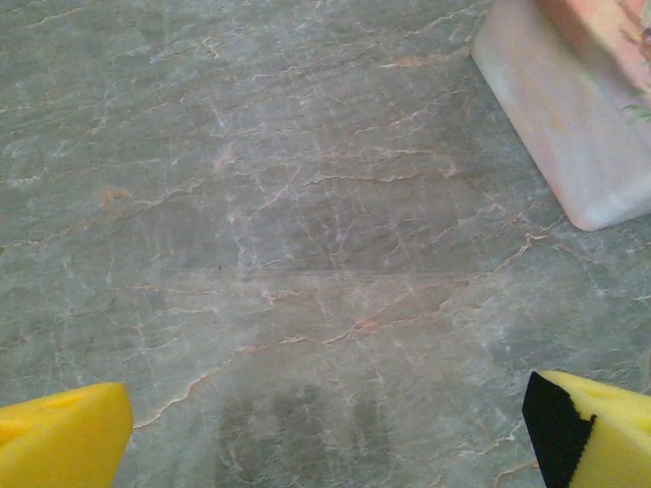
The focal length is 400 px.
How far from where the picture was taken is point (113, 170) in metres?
0.264

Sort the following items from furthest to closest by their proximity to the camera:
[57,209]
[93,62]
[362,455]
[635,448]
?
1. [93,62]
2. [57,209]
3. [362,455]
4. [635,448]

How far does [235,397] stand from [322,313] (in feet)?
0.217

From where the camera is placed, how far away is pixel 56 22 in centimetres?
31.0

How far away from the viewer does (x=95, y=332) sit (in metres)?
0.224

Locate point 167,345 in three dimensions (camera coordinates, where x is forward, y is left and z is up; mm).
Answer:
(224, 86, -56)

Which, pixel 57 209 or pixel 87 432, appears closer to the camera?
pixel 87 432

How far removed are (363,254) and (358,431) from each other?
10.1 centimetres

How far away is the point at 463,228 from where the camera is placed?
0.854 ft

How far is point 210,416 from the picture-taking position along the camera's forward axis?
0.212 metres

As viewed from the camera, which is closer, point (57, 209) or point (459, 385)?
point (459, 385)

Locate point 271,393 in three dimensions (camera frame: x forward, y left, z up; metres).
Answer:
(0.217, 0.027, -0.081)

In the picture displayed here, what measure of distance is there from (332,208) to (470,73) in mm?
163

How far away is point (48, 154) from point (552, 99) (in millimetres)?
331

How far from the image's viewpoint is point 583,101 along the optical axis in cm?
22.9

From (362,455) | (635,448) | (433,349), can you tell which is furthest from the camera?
(433,349)

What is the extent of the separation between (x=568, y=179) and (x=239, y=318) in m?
0.226

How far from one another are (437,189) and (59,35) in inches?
12.16

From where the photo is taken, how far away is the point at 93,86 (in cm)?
28.9

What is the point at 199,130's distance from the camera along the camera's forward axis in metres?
0.279

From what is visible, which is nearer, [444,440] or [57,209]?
[444,440]

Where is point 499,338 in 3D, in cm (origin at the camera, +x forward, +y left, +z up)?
(23.4, -10.6, -5.5)

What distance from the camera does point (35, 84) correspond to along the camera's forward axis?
0.940 ft
